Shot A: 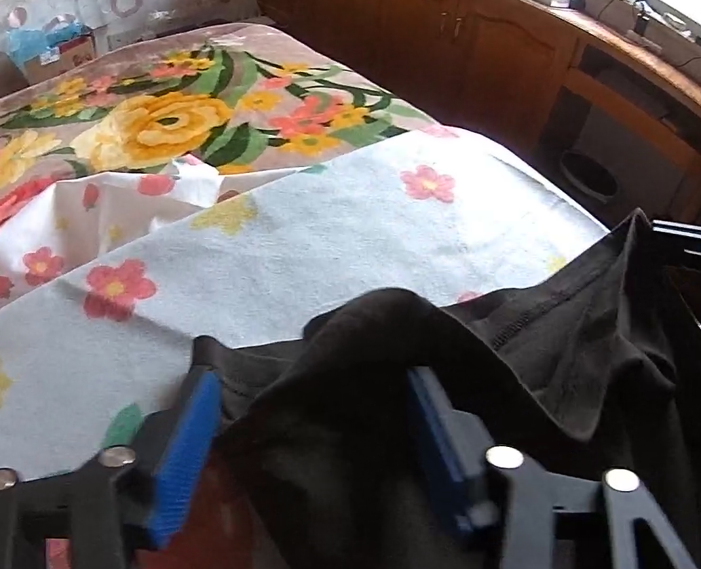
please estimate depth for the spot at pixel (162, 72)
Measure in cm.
Around 82.6 cm
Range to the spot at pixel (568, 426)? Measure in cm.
Around 12.9 cm
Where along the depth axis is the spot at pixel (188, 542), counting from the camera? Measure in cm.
Around 10.8 cm
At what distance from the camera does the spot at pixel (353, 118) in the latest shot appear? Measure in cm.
Around 77.1 cm
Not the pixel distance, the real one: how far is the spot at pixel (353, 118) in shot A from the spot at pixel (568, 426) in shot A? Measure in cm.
Around 74.5 cm
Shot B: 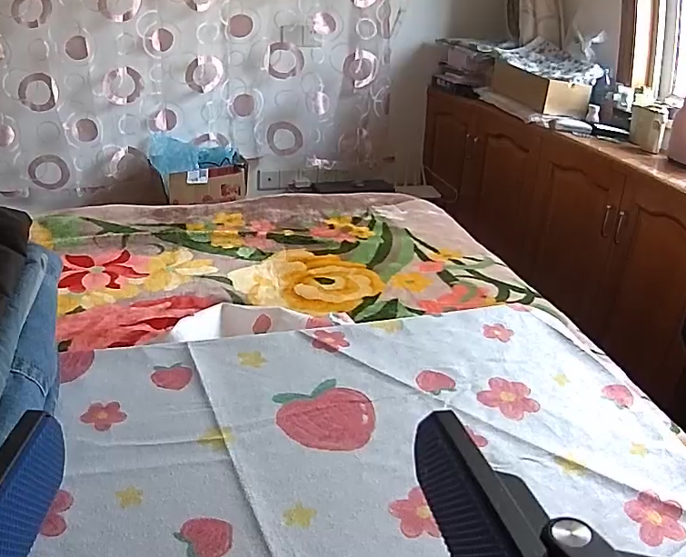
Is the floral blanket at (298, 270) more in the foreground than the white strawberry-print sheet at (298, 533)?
No
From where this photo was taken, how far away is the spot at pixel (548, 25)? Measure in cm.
Around 189.3 cm
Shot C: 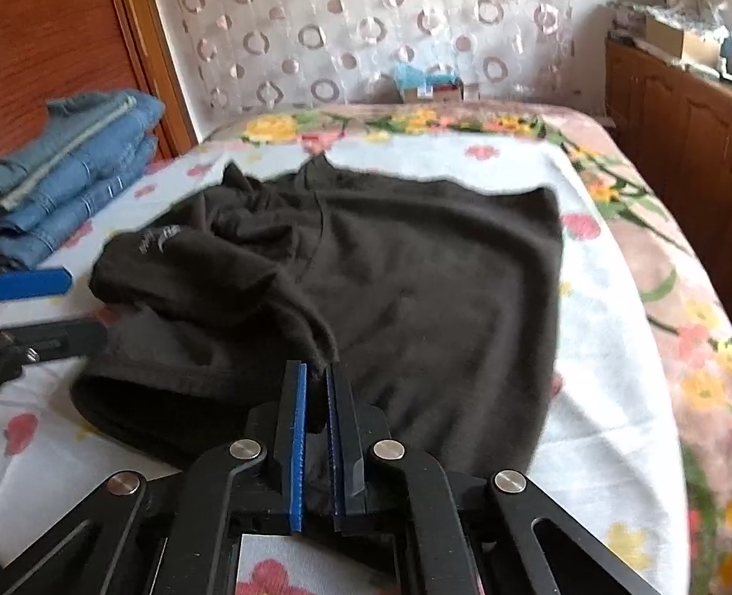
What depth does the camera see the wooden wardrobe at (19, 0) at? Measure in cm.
Around 55.5 cm
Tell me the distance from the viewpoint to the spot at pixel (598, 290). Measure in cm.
Around 22.0 cm
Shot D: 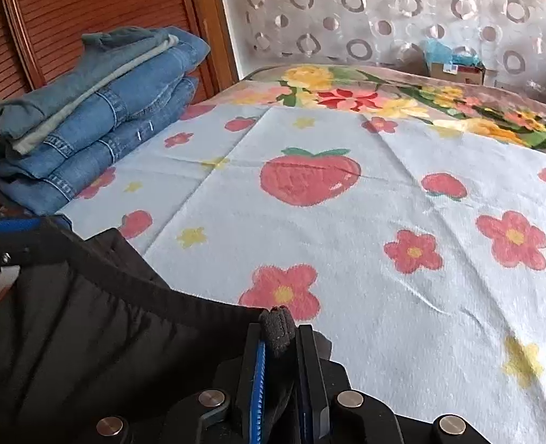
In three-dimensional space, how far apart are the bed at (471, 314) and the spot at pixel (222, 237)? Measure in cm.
Around 15.7 cm
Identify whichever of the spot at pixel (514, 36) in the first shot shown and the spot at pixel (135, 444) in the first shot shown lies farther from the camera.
The spot at pixel (514, 36) in the first shot shown
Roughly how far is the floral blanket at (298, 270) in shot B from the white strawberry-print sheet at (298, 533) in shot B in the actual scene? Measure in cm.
Around 89.5 cm
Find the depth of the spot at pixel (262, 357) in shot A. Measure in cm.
Around 14.7 cm
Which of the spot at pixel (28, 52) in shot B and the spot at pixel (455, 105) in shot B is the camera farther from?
The spot at pixel (455, 105) in shot B
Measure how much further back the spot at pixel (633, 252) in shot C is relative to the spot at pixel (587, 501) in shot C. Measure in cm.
Around 40.5 cm
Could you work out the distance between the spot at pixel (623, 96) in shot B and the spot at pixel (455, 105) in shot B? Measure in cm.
Around 66.4 cm
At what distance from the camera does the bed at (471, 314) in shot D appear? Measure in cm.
Around 14.7 cm
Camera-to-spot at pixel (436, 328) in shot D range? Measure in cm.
Around 14.6 cm
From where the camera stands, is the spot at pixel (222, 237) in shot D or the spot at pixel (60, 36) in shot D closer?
The spot at pixel (222, 237) in shot D
